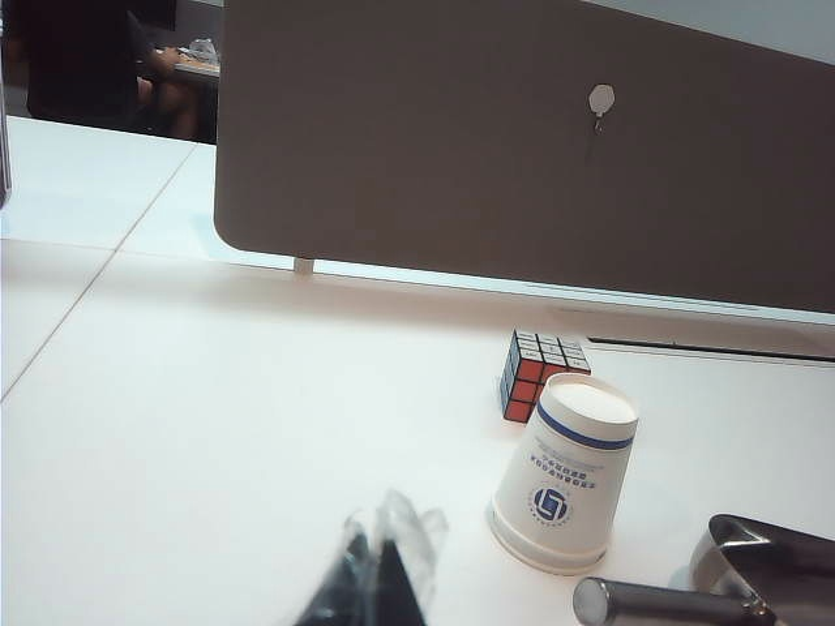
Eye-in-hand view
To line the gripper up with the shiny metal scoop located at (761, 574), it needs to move twenty centimetres to the right.
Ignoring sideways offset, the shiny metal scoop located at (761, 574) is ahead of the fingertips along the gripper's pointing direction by sixteen centimetres.
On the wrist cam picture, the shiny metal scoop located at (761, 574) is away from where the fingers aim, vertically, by twenty-two centimetres down.
